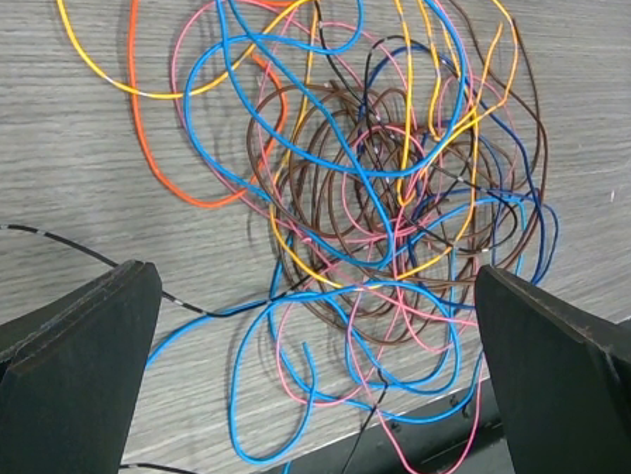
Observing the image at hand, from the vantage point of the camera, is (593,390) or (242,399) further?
(242,399)

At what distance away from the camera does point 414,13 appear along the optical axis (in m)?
0.277

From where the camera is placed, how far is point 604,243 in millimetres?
388

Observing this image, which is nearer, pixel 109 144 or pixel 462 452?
pixel 109 144

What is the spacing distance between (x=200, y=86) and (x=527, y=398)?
0.169 meters

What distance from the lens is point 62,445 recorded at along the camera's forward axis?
0.098m

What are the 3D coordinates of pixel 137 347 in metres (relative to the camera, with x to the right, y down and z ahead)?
(-0.043, 0.026, 0.135)

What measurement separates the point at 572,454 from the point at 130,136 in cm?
17.9

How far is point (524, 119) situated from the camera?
0.330m

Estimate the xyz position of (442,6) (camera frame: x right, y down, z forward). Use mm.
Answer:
(68, -123, 286)

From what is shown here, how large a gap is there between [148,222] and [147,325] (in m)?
0.083

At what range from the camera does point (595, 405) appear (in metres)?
0.085

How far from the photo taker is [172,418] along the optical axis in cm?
23.0

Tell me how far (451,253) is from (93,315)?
21.8cm

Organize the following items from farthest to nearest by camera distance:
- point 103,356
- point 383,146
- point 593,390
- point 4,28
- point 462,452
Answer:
point 462,452, point 383,146, point 4,28, point 103,356, point 593,390

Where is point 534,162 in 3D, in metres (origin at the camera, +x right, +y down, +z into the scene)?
(0.136, -0.046, 0.337)

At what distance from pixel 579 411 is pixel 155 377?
174 mm

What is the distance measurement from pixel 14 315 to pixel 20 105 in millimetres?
73

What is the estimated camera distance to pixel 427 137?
0.932 feet

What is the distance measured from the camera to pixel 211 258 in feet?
0.762

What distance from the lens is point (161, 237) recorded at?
0.220 m

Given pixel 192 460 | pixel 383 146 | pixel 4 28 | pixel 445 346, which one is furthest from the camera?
pixel 445 346

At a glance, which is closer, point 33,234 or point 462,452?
point 33,234
